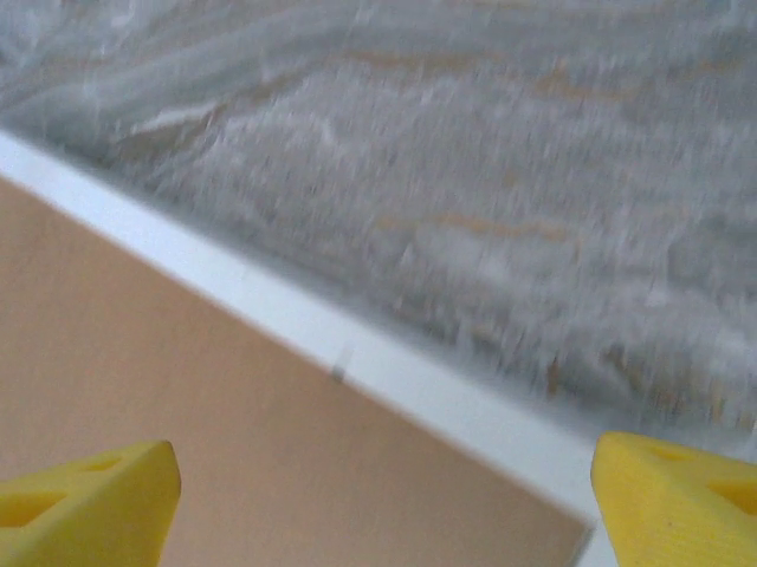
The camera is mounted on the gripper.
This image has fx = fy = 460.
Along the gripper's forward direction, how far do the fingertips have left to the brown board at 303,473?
5.2 centimetres
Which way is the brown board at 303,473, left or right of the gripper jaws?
Left
